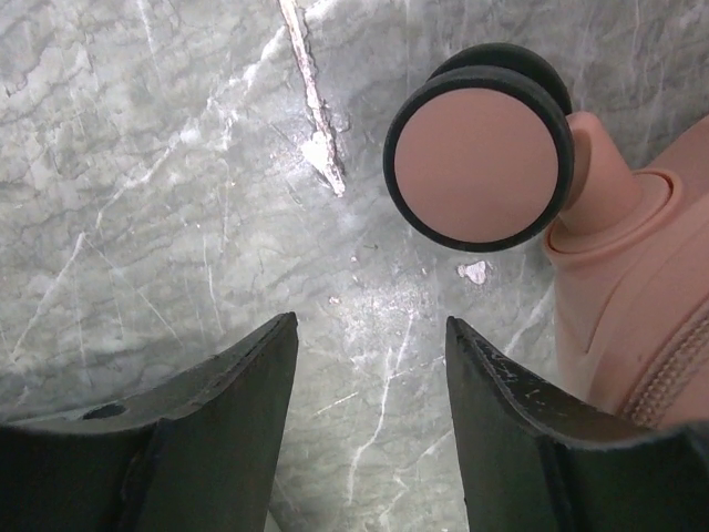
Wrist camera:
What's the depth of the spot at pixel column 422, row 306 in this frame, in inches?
Somewhere near 8.4 inches.
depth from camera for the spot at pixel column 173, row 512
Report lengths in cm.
It's roughly 6.7 centimeters from the lens.
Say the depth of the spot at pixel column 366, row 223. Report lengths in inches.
The camera is 7.9 inches from the spot at pixel column 366, row 223.
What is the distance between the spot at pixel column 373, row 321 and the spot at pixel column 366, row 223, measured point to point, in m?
My estimate is 0.048 meters.
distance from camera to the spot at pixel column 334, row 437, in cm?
Estimated at 25.4 centimeters.
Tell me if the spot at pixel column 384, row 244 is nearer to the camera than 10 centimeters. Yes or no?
no
